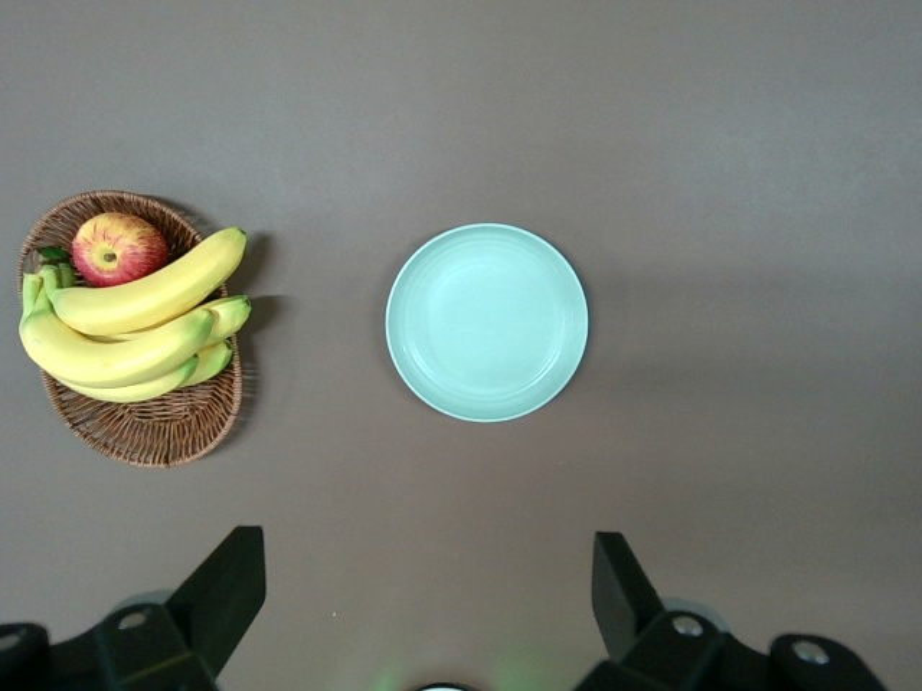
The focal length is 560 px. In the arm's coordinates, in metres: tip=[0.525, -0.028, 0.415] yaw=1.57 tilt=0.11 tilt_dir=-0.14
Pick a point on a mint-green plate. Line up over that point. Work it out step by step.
Mint-green plate: at (487, 315)
Spot straight below the gripper: (461, 334)
Offset right in the image ≈ 0.027 m
Offset up in the image ≈ 0.019 m
Image right, in the arm's axes = (cos(yaw), sin(yaw)) = (cos(1.57), sin(1.57)) = (0.001, 1.000)
Image up, in the arm's axes = (-sin(yaw), cos(yaw)) = (-1.000, 0.001)
Move = offset right × image right + offset up × image up = 0.027 × (0.001, 1.000) + 0.019 × (-1.000, 0.001) = (-0.019, 0.027) m
Target = tip + move = (0.525, -0.028) + (-0.019, 0.027) = (0.506, -0.001) m
Distance to move = √((-0.019)² + 0.027²) = 0.033 m
Lined up before the move (within 0.02 m)? 0.033 ≥ 0.02, so no
